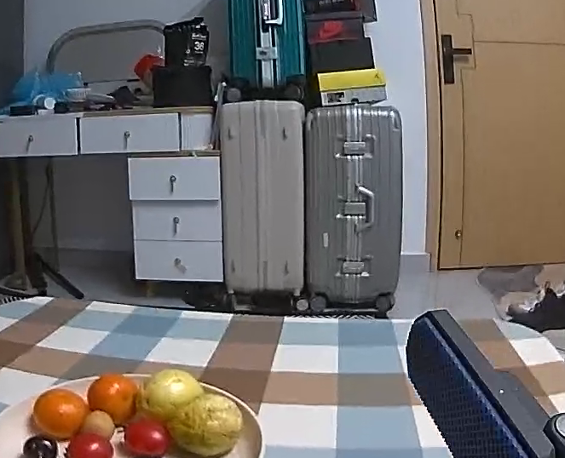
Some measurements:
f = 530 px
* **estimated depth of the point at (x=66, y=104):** 2.16 m
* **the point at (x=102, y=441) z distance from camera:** 0.34 m
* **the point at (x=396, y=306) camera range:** 2.38 m
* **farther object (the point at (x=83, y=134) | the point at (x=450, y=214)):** The point at (x=450, y=214)
